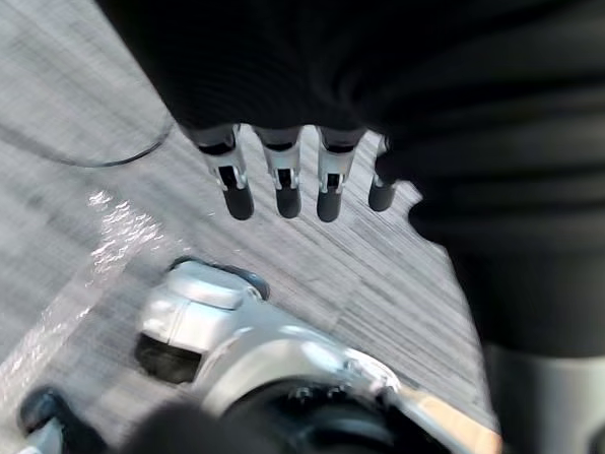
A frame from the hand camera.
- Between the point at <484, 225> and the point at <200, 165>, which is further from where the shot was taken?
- I think the point at <200, 165>.
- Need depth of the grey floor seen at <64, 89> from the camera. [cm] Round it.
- The grey floor seen at <64, 89> sits about 57 centimeters away.
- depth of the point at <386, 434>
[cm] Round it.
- Somewhere near 11 centimeters.
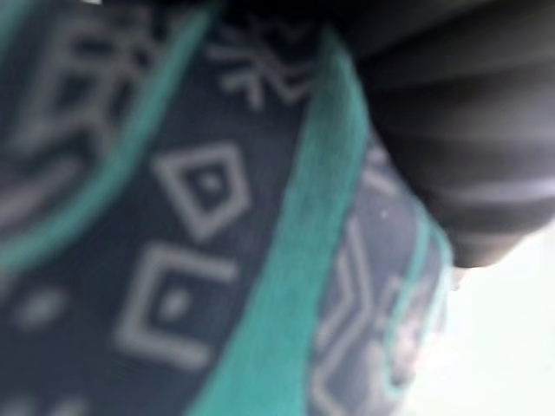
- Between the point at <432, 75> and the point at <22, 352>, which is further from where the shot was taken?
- I think the point at <432, 75>.
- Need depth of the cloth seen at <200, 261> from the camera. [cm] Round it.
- The cloth seen at <200, 261> sits about 4 centimeters away.
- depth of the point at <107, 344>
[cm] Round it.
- Somewhere near 3 centimeters.
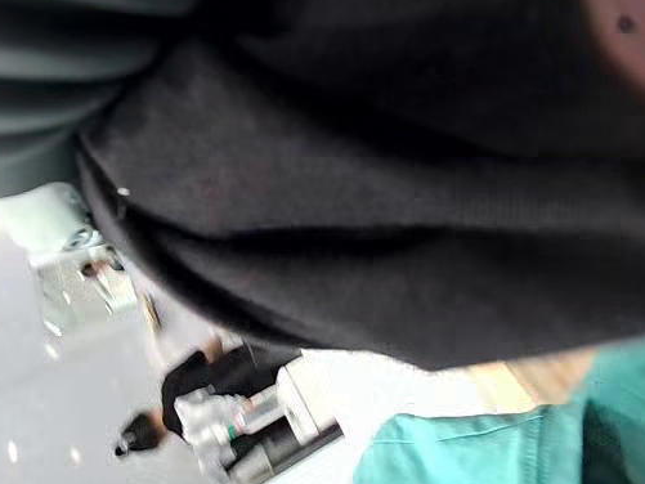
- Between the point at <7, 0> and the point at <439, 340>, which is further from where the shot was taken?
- I think the point at <439, 340>.
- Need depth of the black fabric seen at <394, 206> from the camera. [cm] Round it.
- The black fabric seen at <394, 206> sits about 7 centimeters away.
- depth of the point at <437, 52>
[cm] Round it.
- Somewhere near 7 centimeters.
